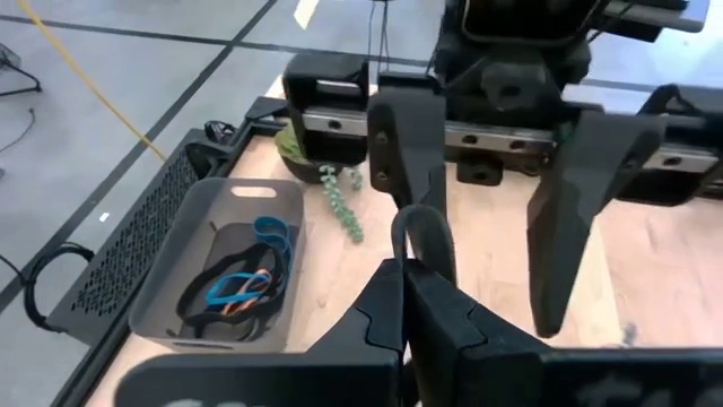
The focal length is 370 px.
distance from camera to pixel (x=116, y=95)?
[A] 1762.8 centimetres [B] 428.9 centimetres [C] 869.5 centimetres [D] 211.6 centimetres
D
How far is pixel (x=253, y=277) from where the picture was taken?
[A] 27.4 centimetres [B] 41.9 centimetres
B
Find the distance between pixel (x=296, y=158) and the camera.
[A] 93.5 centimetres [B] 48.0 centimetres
B
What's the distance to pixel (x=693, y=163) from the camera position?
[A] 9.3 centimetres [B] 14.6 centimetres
B
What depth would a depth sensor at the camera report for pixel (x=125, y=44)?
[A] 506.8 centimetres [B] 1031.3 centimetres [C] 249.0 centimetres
C
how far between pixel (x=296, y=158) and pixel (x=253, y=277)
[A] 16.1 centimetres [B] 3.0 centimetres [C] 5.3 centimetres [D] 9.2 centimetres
A
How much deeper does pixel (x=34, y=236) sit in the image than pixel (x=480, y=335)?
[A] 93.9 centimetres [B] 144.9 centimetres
B
